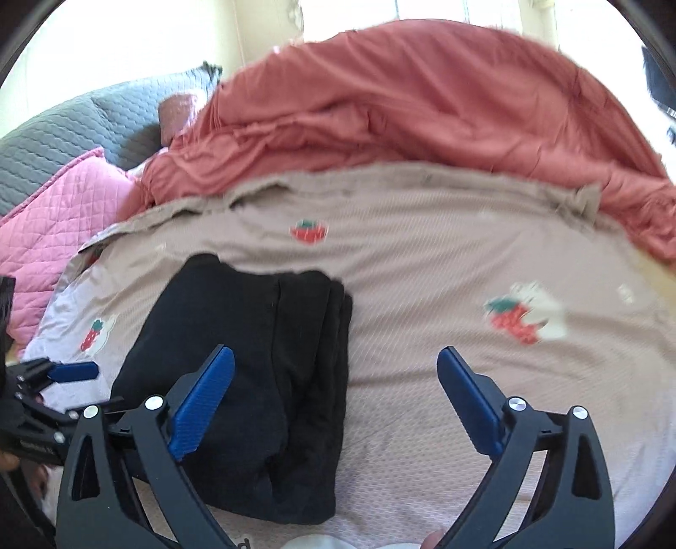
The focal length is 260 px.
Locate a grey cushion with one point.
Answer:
(63, 135)

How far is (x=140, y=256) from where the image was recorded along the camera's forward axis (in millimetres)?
406

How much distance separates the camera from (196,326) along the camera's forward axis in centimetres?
19.1

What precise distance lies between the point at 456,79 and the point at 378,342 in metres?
0.557

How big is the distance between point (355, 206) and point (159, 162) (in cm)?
57.9

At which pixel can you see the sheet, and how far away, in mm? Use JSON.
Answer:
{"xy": [422, 275], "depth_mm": 282}

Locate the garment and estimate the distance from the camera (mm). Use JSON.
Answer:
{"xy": [253, 359], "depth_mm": 173}

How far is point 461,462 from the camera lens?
5.24 inches

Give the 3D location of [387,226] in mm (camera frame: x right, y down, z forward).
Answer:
(72, -72, 356)

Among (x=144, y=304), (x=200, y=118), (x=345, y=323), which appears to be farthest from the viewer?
(x=200, y=118)

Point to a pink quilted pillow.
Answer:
(55, 220)

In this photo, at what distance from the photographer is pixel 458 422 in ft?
0.517

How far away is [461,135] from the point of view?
15.84 inches

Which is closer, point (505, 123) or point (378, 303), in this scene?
point (378, 303)

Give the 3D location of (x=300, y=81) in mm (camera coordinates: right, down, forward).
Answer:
(-75, -416, 432)

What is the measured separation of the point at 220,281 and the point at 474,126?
0.536 metres

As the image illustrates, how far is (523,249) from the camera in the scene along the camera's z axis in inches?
11.22

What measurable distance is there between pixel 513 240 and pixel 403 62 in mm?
420

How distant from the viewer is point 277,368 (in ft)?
0.555

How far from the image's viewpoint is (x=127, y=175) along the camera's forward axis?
0.619 meters

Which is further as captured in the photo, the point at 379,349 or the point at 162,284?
the point at 162,284
